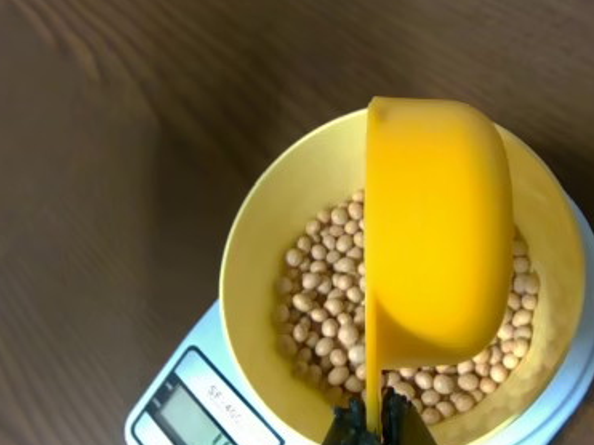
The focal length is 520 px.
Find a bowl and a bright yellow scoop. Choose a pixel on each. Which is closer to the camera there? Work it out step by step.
Bowl: pixel (311, 178), depth ≈ 20.1 cm
Bright yellow scoop: pixel (439, 188), depth ≈ 10.2 cm
Comparison: 10.2 < 20.1
Closer: bright yellow scoop
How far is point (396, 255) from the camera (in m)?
0.099
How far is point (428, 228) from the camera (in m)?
0.100
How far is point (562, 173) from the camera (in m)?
0.248
